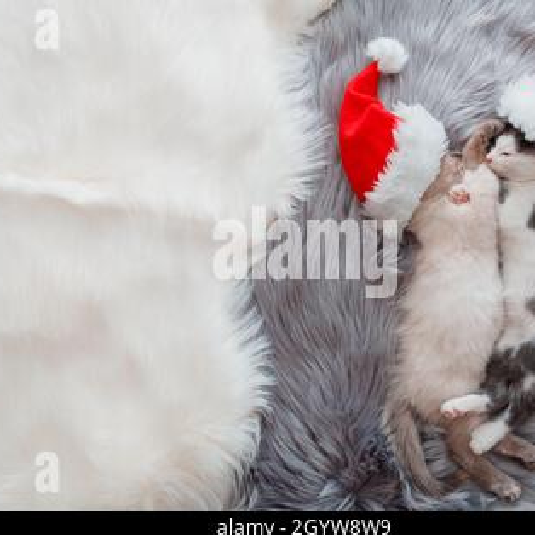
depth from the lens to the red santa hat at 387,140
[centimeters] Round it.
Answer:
86
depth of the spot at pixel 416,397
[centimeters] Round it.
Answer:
84
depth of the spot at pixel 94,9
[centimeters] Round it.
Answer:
87
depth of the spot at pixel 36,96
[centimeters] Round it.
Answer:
86
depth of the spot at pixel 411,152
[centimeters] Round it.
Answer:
85
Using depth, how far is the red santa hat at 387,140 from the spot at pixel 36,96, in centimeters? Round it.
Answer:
27
